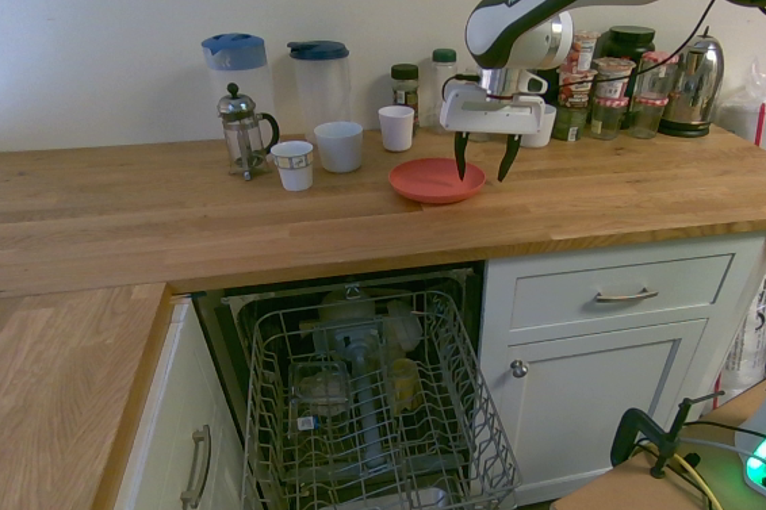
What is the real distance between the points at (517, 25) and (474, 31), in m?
0.08
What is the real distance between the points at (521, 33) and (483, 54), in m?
0.07
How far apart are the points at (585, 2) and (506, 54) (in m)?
0.14
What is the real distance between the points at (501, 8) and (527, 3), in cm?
4.8
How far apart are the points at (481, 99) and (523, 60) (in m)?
0.15
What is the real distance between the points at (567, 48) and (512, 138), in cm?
21.2
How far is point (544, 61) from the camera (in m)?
0.85
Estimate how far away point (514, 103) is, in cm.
98.8
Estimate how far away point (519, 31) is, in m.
0.76
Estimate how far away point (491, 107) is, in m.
0.98
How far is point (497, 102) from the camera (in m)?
0.98
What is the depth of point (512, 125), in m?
1.01
